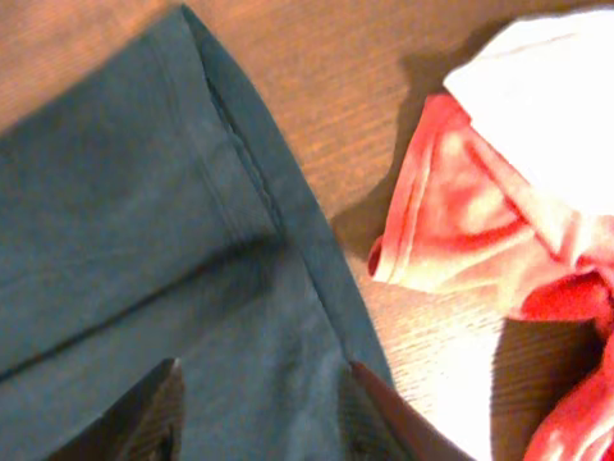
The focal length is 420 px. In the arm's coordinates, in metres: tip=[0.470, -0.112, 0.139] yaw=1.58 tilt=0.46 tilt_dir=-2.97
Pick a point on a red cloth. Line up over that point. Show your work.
Red cloth: at (563, 264)
Where the gripper would land: (281, 296)
Error right in the image ≈ 0.148 m
Error up in the image ≈ 0.021 m
Image right, in the arm's axes = (cos(yaw), sin(yaw)) = (cos(1.58), sin(1.58)) = (-0.009, 1.000)
Image up, in the arm's axes = (-sin(yaw), cos(yaw)) = (-1.000, -0.009)
Move = error right × image right + error up × image up = 0.148 × (-0.009, 1.000) + 0.021 × (-1.000, -0.009) = (-0.022, 0.148) m
Goal = tip + move = (0.470, -0.112) + (-0.022, 0.148) = (0.448, 0.036) m
Length of the move = √((-0.022)² + 0.148²) = 0.150 m
Lined up already (within 0.02 m)? 0.150 ≥ 0.02, so no
